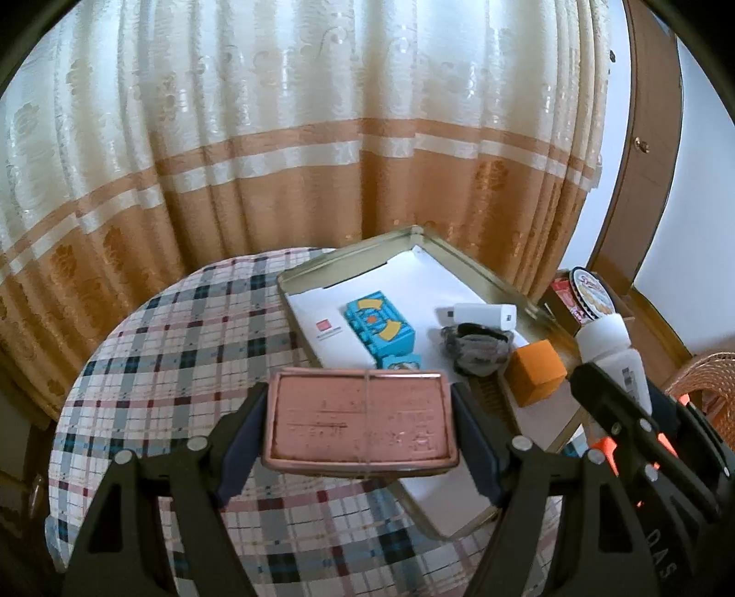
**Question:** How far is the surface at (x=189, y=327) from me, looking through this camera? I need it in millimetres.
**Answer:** 298 millimetres

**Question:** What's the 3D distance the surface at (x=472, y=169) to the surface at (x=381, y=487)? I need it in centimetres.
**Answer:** 55.0 centimetres

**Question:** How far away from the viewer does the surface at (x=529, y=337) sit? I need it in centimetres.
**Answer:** 24.9 centimetres

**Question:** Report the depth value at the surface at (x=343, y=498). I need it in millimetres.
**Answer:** 176 millimetres

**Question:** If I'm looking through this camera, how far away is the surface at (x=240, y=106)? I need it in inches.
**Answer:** 11.0 inches

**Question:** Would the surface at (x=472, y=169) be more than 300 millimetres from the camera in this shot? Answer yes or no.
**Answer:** Yes

